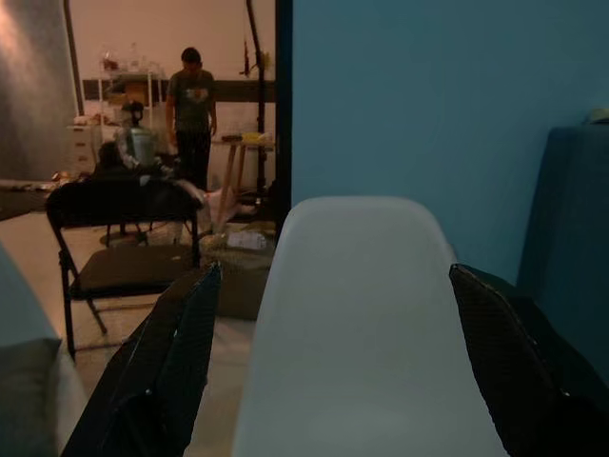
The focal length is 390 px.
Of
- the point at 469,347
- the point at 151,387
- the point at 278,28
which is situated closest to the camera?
the point at 151,387

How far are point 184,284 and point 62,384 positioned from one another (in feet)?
2.708

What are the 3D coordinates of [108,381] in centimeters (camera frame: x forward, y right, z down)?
(7.0, -3.5, 2.9)

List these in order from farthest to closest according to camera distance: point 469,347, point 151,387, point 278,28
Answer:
point 278,28, point 469,347, point 151,387

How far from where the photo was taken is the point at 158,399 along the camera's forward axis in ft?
0.218

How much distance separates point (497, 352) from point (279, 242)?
0.530 m

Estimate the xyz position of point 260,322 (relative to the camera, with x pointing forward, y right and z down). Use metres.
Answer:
(0.590, -0.066, 0.155)

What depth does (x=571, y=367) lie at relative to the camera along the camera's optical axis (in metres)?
0.068

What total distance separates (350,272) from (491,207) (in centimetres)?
27.4

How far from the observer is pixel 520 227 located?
670 mm

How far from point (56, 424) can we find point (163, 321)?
73.1 centimetres

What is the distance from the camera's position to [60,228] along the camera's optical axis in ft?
3.935

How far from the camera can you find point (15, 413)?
58.0 cm

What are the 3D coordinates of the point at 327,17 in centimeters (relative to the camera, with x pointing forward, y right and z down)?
(59.5, 3.9, -31.5)

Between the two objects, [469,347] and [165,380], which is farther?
[469,347]

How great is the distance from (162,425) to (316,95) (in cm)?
61.7

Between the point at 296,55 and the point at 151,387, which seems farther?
the point at 296,55

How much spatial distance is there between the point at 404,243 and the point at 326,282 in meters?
0.143

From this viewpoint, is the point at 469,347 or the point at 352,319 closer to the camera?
the point at 469,347

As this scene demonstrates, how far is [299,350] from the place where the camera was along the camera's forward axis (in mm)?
607

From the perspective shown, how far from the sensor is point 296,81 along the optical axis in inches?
24.95

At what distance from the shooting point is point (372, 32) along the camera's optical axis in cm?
59.1

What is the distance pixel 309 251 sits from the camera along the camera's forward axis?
24.08 inches
